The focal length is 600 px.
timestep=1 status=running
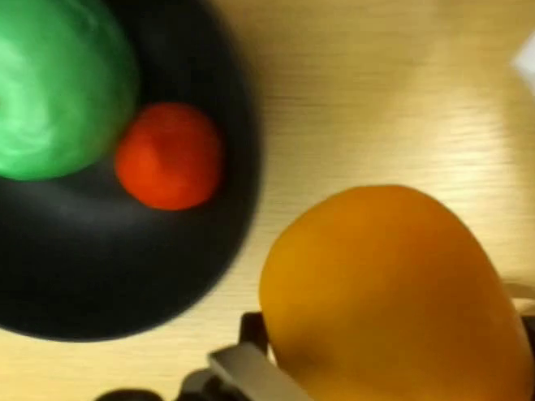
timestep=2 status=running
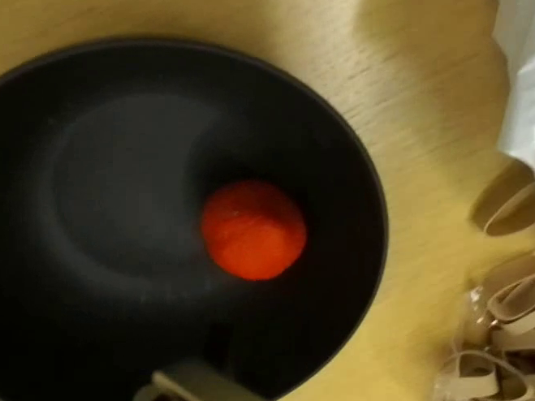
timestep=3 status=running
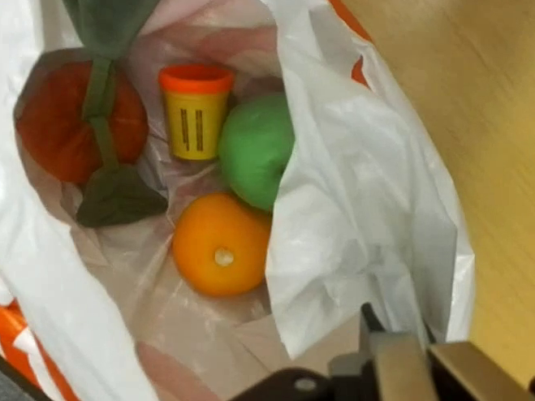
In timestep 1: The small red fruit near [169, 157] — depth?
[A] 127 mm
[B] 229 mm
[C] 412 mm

B

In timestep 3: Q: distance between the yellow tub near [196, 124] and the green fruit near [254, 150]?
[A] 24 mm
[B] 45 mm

B

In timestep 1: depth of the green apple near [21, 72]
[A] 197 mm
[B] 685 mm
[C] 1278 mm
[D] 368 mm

A

